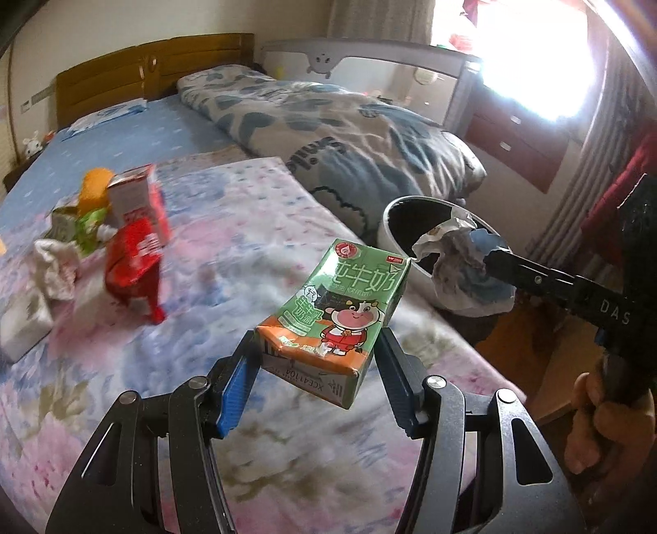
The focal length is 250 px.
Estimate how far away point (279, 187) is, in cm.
34.2
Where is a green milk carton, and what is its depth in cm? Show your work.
Pixel: (335, 311)
Edge pixels: (292, 296), (379, 335)
Size in the image = √((379 − 292)² + (335 − 296)²) = 95 px
Physical size ≈ 4.2 cm
Distance = focal length × physical size ÷ size in the image = 250 × 4.2 ÷ 95 = 11.1 cm
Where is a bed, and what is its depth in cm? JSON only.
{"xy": [254, 255], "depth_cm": 24.0}
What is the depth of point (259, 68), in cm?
160.4
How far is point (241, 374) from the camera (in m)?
0.086
